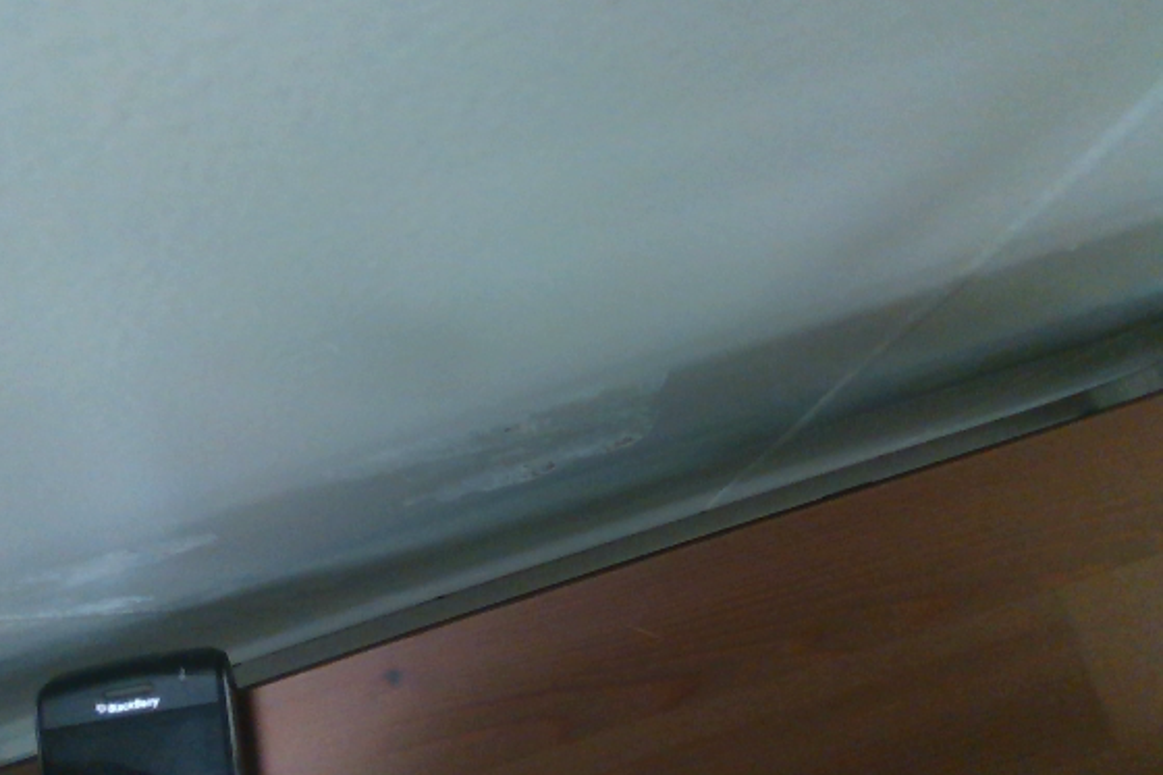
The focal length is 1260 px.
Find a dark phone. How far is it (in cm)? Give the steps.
Location: (138, 728)
Edge pixels: (38, 731), (235, 718)
Apparent span = √((235 − 38)² + (731 − 718)²) = 197 px
True span ≈ 5.7 cm
Depth = focal length × true span / apparent span = 1260 × 5.7 / 197 = 36.5 cm
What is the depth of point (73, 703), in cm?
36.8
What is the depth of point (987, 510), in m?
0.378
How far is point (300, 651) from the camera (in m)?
0.387
